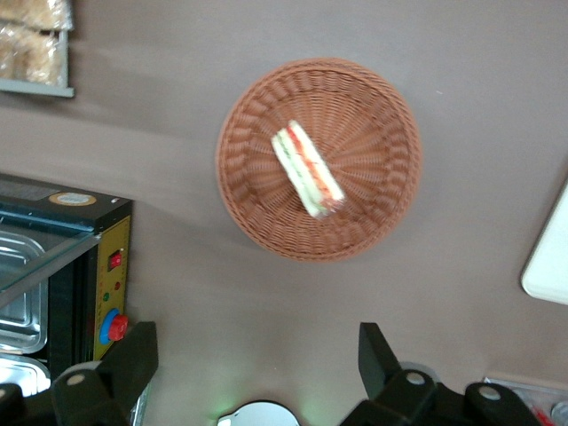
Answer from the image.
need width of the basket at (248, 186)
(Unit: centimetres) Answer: 29.2 centimetres
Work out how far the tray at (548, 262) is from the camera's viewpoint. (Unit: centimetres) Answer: 58.2 centimetres
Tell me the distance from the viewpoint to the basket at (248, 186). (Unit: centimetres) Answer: 54.6 centimetres
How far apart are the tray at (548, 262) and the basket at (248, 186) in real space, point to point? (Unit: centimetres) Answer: 52.1 centimetres
